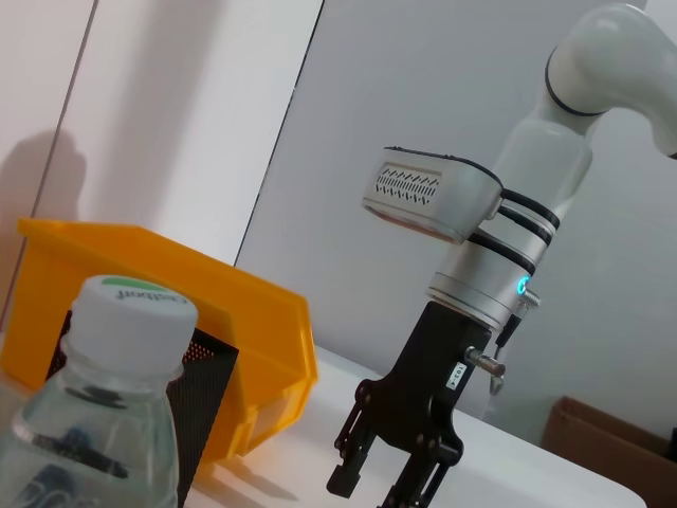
width check, the bottle cap vs 1.5 centimetres: is it wider
yes
Distance of the bottle cap from the lens, in cm? A rough figure will do.
About 16 centimetres from the camera.
